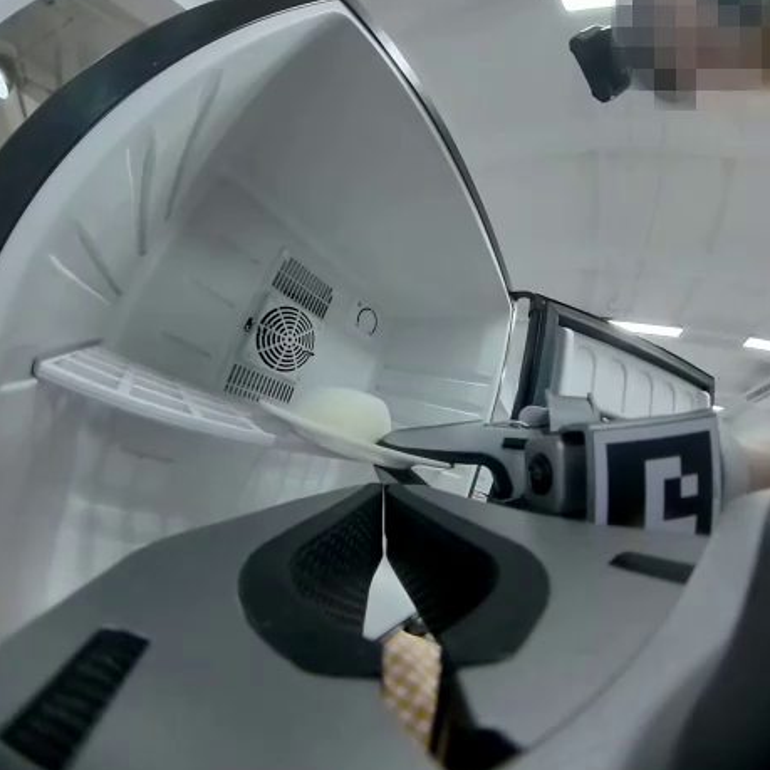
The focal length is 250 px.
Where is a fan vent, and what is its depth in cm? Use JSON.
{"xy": [287, 332], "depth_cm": 30.1}
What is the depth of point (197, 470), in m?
0.23
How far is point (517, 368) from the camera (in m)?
0.31
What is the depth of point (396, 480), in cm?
15.4
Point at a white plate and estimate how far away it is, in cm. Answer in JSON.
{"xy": [395, 460], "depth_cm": 16.4}
